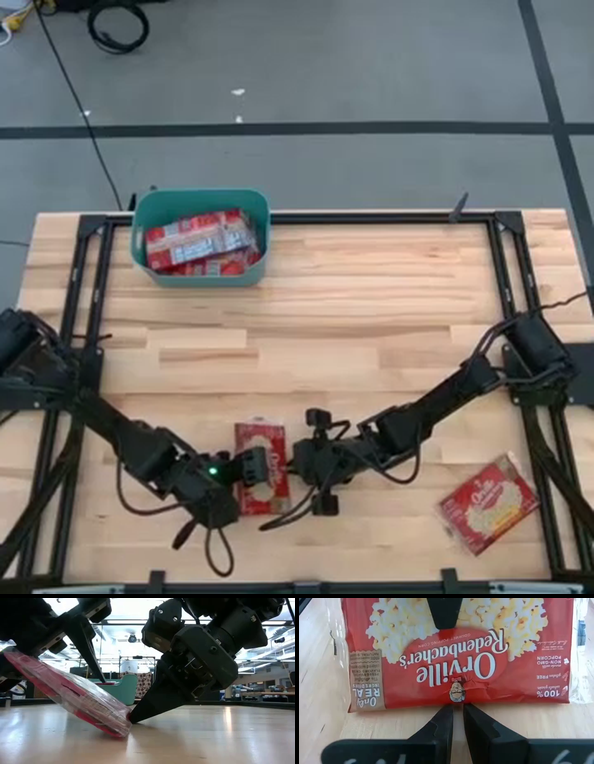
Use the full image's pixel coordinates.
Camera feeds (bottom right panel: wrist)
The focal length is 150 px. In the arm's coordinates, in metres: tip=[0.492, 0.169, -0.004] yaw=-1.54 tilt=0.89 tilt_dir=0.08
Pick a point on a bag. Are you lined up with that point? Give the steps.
Bag: at (457, 653)
Where the gripper would land if it went straight down: (460, 707)
Offset right in the image ≈ -0.001 m
Offset up in the image ≈ 0.025 m
Image right, in the arm's axes = (cos(yaw), sin(yaw)) = (cos(-1.54), sin(-1.54)) = (0.031, -1.000)
Image up, in the arm's axes = (-sin(yaw), cos(yaw)) = (1.000, 0.031)
Move = offset right × image right + offset up × image up = -0.001 × (0.031, -1.000) + 0.025 × (1.000, 0.031) = (0.025, 0.002) m
Goal = tip + move = (0.492, 0.169) + (0.025, 0.002) = (0.517, 0.171) m
Length of the move = √(0.025² + 0.002²) = 0.025 m
Lined up (within 0.02 m)? 0.025 ≥ 0.02, so no
